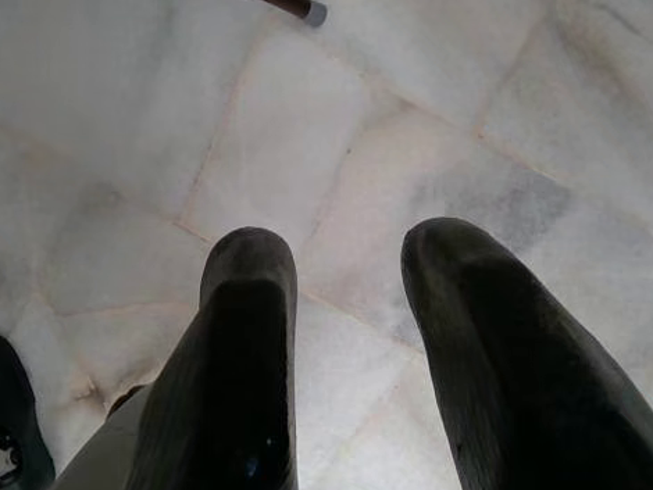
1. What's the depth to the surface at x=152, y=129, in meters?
Around 0.637 m.
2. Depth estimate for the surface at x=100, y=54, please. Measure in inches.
Around 24.9 in.
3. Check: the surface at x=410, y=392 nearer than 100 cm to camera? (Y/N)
Y.
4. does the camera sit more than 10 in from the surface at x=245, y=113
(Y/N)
Y.
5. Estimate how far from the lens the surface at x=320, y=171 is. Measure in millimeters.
Around 652 mm.
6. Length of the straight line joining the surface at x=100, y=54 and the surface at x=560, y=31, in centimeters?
Around 54.3 cm.
